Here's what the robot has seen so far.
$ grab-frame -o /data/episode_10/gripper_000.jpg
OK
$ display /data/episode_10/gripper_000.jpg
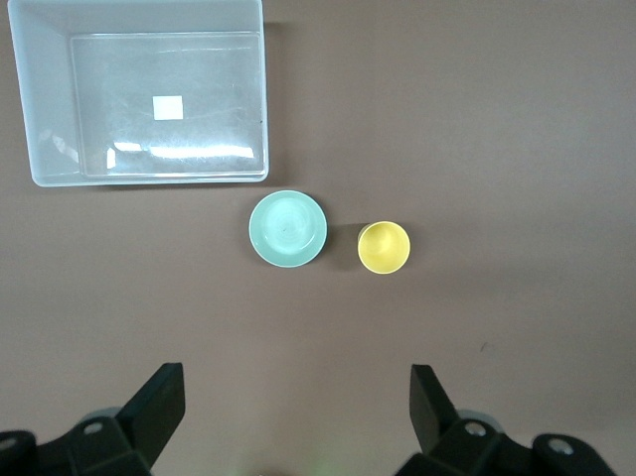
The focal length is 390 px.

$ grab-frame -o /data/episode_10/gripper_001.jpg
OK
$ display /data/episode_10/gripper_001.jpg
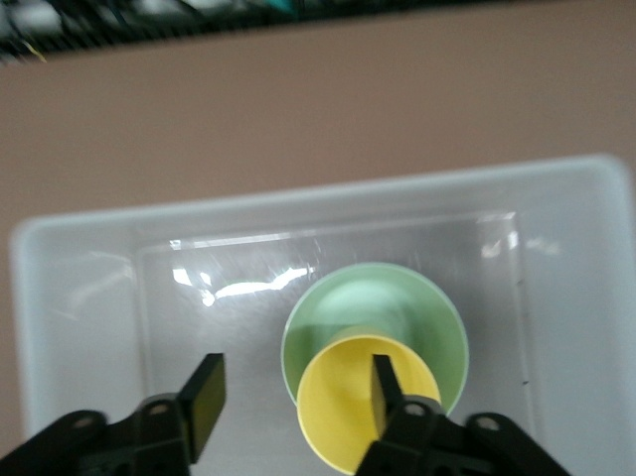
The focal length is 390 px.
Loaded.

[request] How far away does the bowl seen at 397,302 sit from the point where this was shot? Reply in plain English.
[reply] The estimated depth of the bowl seen at 397,302 from the camera is 289 millimeters.
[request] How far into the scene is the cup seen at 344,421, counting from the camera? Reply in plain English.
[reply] Judging by eye, the cup seen at 344,421 is 245 millimeters from the camera.
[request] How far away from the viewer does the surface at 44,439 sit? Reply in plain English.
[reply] The range from the camera to the surface at 44,439 is 99 millimeters.
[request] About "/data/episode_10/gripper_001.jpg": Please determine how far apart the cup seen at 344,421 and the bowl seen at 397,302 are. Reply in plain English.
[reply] The direct distance between the cup seen at 344,421 and the bowl seen at 397,302 works out to 92 millimeters.
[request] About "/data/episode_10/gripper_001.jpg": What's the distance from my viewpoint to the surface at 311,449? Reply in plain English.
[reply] Judging by eye, the surface at 311,449 is 295 millimeters from the camera.
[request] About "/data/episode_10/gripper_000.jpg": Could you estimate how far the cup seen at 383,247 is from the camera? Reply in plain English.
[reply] The z-distance from the camera to the cup seen at 383,247 is 622 millimeters.
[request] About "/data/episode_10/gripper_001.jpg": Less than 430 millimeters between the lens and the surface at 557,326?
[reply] Yes.
